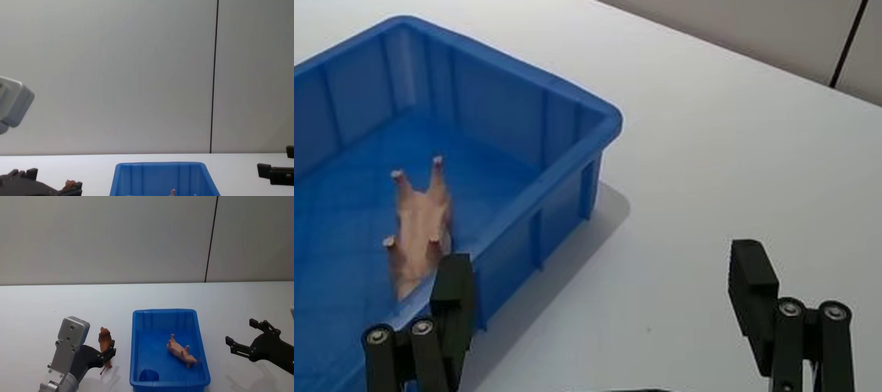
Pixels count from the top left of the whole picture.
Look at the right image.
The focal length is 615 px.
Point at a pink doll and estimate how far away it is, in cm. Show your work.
Position in the image: (417, 229)
Edges: (395, 227), (452, 227)
Size in pixels = 452 − 395 = 57 px
Physical size ≈ 3.0 cm
Distance = focal length × physical size / size in pixels = 615 × 3.0 / 57 = 32.4 cm
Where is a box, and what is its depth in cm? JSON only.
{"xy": [505, 62], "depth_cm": 37.3}
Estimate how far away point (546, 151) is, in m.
0.388
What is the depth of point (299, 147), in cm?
36.7
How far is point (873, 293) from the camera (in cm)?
35.1
